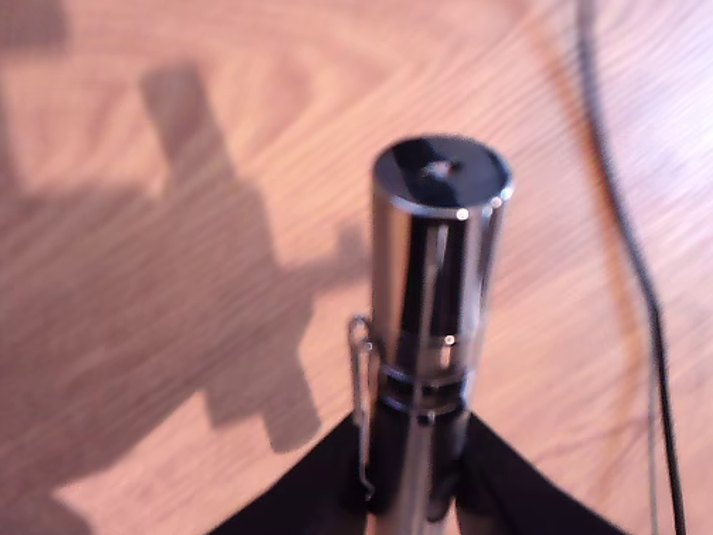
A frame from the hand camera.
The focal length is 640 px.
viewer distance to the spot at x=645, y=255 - 10.7 in
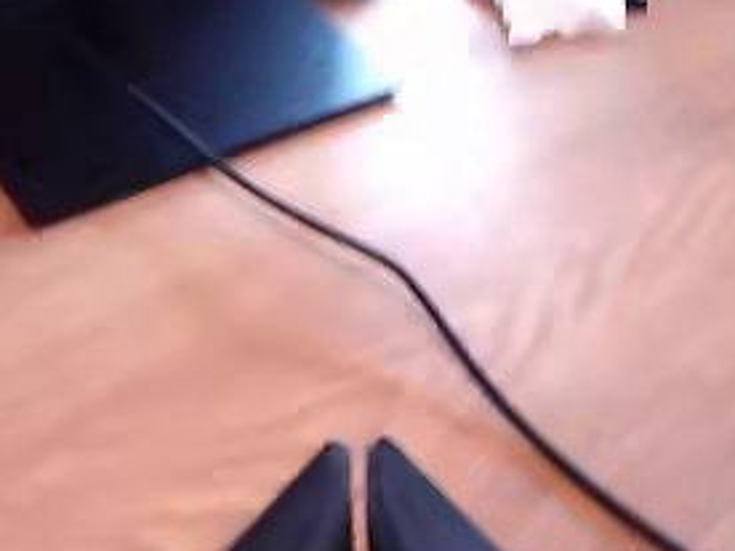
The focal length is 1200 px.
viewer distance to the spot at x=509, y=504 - 14.9 in
